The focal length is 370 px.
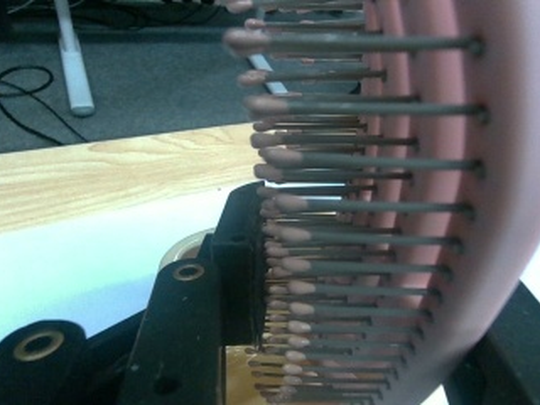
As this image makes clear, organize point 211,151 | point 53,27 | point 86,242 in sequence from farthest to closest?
1. point 53,27
2. point 211,151
3. point 86,242

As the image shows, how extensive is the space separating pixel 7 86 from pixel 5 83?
18 mm

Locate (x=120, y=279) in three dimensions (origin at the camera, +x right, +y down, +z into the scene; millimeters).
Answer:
(-92, 47, 227)

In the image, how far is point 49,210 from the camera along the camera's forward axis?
27.1 centimetres

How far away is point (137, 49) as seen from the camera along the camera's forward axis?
149.9 cm

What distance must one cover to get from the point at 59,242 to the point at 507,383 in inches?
9.79

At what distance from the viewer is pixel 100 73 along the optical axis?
4.426ft

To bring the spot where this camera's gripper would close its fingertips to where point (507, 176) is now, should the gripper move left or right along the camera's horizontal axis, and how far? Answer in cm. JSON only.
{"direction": "right", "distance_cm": 1.6}

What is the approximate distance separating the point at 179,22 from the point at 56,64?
627 mm

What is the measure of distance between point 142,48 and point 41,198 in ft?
4.727

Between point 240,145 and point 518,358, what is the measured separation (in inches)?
12.75

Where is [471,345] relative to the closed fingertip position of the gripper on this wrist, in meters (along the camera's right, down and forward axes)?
(0.022, 0.019, -0.049)

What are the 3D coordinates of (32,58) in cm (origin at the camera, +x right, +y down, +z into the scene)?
(-84.5, -51.5, 131.7)

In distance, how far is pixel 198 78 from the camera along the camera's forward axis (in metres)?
1.467

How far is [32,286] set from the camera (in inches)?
8.38

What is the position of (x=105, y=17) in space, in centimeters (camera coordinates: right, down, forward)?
(-71.8, -80.8, 160.6)

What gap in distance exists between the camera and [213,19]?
5.945 ft

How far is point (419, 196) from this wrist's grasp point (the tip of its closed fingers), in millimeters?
59

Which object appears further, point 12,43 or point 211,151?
point 12,43

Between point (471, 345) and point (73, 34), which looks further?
point (73, 34)

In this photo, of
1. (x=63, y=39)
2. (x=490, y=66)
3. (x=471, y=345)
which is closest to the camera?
(x=490, y=66)

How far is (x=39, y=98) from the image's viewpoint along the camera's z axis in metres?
1.191

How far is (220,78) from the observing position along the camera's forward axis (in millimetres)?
1500

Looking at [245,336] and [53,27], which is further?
[53,27]

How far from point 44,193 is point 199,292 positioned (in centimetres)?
26.4

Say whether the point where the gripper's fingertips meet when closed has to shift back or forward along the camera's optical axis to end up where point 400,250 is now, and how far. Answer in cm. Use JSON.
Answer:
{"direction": "back", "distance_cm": 5.2}

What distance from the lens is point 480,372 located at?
6.0cm
